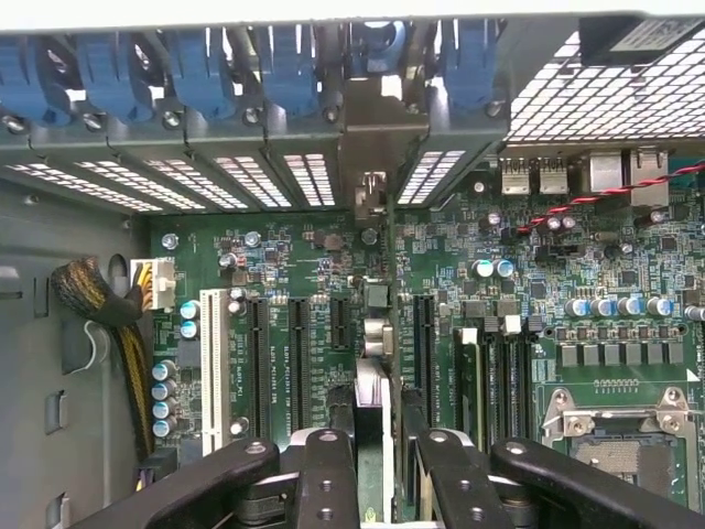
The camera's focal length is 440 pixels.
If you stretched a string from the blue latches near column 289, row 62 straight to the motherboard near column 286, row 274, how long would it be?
13 centimetres

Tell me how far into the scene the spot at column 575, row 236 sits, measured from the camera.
22 centimetres

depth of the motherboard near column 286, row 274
22 centimetres

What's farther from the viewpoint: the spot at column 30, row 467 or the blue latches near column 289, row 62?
the spot at column 30, row 467

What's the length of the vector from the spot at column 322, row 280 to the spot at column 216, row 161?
10 centimetres

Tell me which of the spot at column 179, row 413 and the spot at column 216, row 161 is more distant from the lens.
the spot at column 179, row 413

